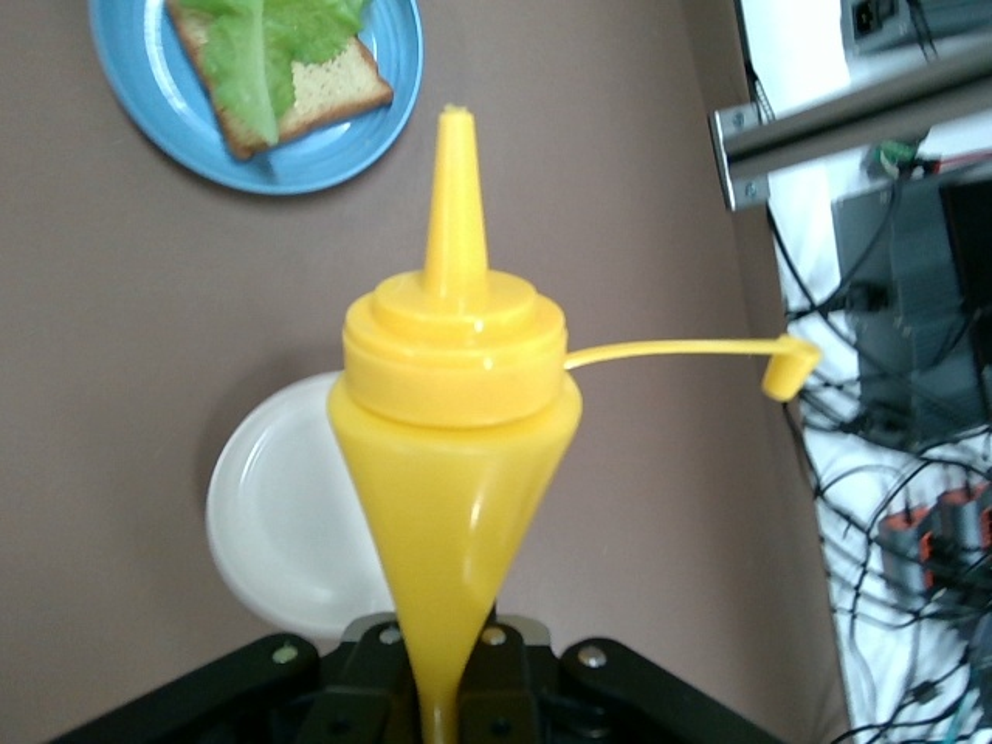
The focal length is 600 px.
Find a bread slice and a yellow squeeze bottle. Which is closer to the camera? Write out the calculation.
Bread slice: pixel (338, 89), depth: about 39.6 cm
Yellow squeeze bottle: pixel (456, 403), depth: about 9.2 cm
Depths: 9.2 < 39.6
Answer: yellow squeeze bottle
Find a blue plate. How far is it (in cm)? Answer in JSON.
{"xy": [149, 70], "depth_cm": 37.3}
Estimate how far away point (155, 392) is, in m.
0.410
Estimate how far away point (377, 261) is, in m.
0.440
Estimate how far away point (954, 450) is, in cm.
59.2
